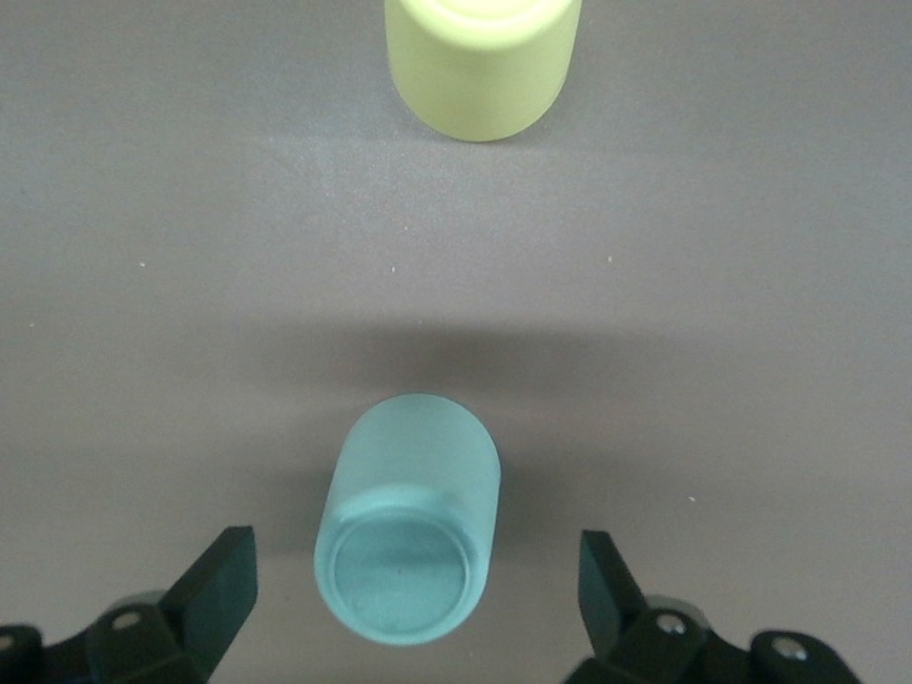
The way the yellow cup seen at (482, 64) must go, vertically in the frame, to land at the green cup seen at (409, 542) is down.
The gripper lines up with the yellow cup seen at (482, 64) by moving to the right.
